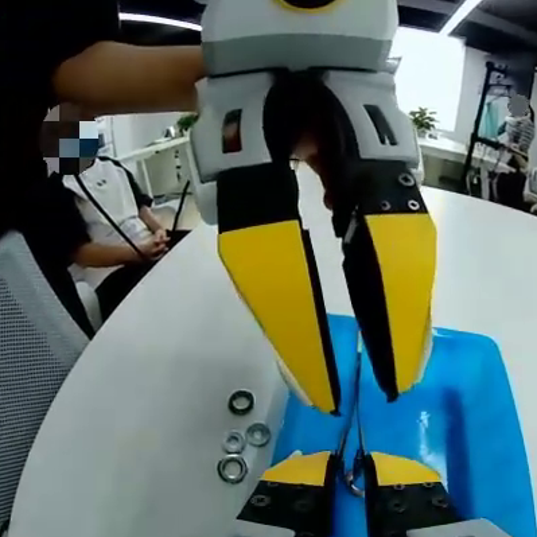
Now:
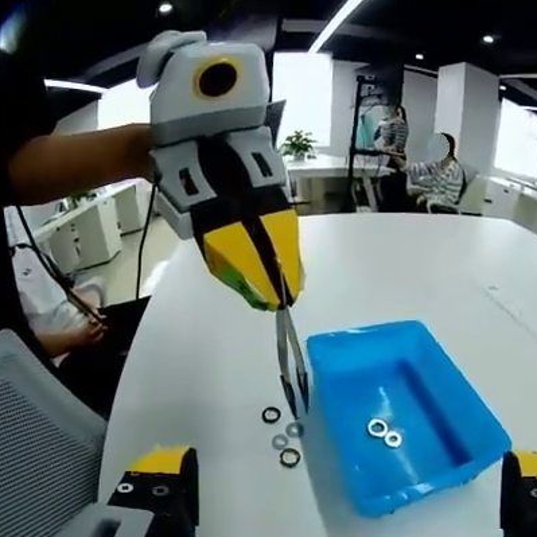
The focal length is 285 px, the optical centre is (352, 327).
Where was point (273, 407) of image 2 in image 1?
[250, 393]
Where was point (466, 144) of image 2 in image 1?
out of view
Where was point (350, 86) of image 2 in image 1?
[479, 74]
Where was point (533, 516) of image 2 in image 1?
on the gripper
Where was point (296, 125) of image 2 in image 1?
[420, 103]
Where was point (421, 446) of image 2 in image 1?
hidden
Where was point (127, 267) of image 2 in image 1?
hidden
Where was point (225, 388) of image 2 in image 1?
[211, 348]
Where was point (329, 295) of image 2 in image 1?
hidden
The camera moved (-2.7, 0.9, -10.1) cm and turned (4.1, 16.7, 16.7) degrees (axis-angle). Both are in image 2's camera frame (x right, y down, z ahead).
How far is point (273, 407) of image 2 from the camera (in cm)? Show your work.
In image 1: (250, 393)
Lens distortion: too large to triangulate
Estimated depth ≈ 25.9 cm
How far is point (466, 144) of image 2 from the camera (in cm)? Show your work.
In image 1: out of view, so can't triangulate
Estimated depth ≈ 330.5 cm
